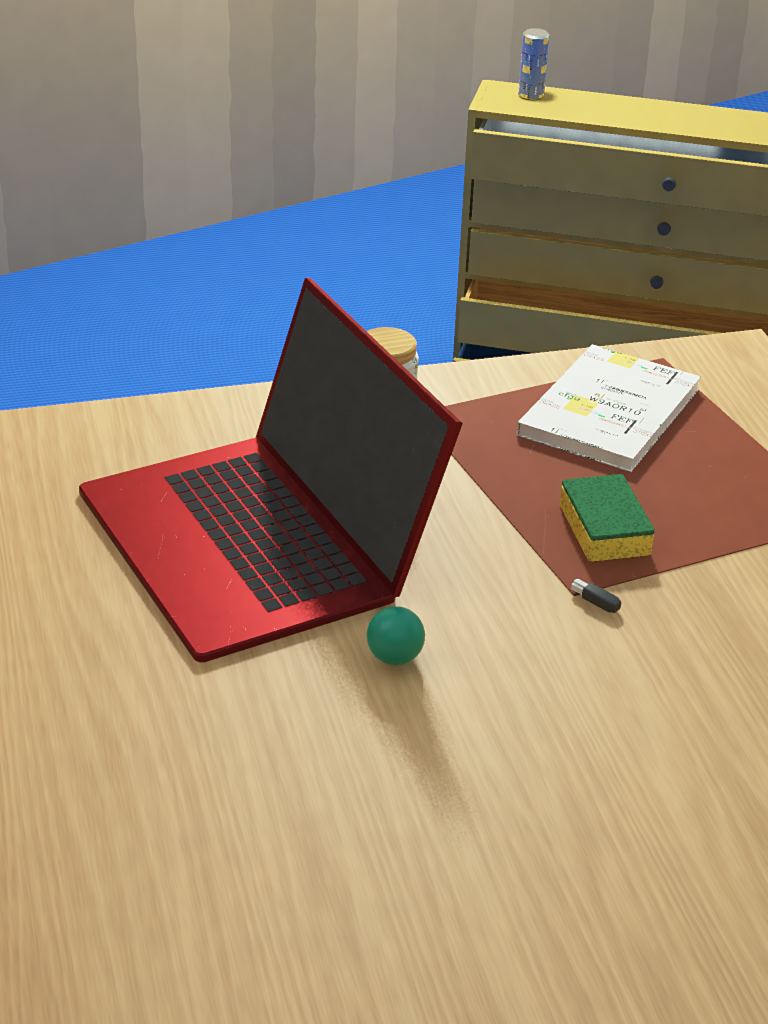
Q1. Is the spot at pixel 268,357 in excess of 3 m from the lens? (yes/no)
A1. Yes.

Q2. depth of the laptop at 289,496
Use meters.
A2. 1.94 m.

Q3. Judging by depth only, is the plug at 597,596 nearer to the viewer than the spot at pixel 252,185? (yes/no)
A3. Yes.

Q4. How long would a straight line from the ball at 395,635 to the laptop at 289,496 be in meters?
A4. 0.30 m.

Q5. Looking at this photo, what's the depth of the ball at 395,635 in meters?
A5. 1.70 m.

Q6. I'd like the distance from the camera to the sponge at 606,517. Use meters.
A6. 1.89 m.

